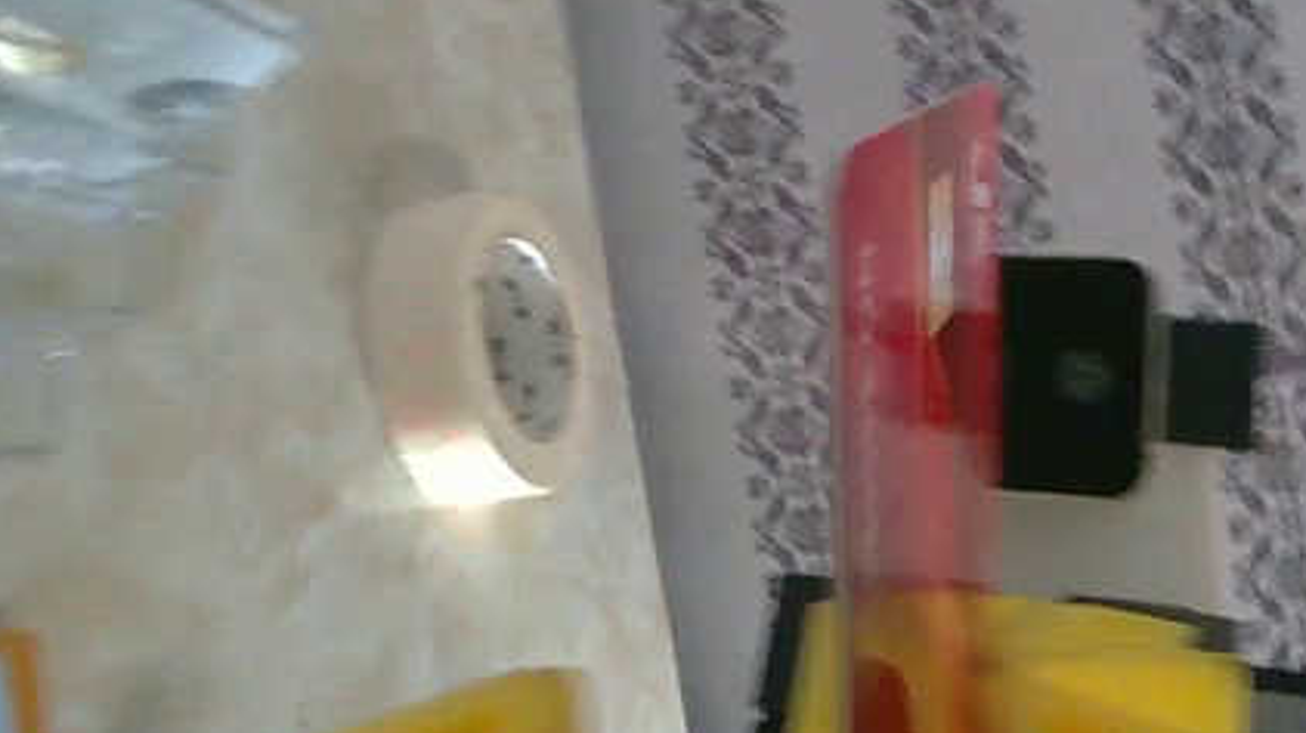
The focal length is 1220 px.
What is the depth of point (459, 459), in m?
0.42
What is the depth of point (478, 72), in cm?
54.3
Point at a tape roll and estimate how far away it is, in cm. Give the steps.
Location: (475, 335)
Edges: (460, 196), (492, 500)
Size in the image = √((492 - 460)² + (500 - 196)²) = 306 px
Physical size ≈ 11.0 cm
Depth = focal length · physical size / size in the image = 1220 · 11.0 / 306 = 43.9 cm
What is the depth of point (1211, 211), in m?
0.66
